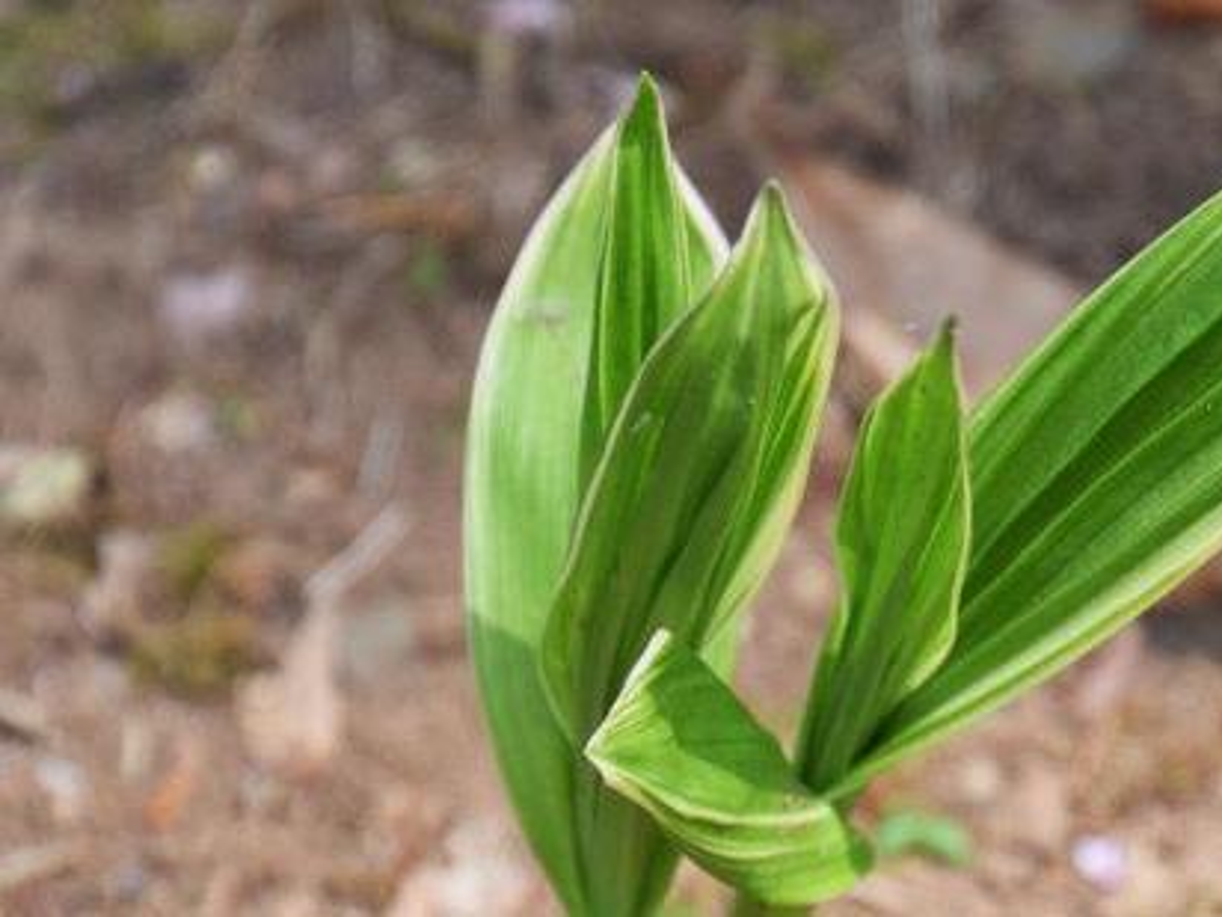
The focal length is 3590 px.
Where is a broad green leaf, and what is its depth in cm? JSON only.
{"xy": [553, 446], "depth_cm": 52.0}
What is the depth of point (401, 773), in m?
0.636
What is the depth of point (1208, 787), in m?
0.645
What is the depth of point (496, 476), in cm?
51.8
